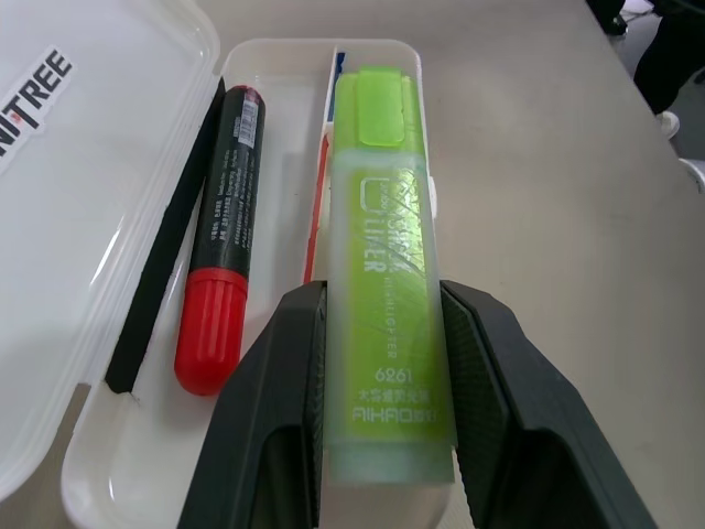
For a two-finger grasp, how wide is the green highlighter in centimetres? -> 2.3 cm
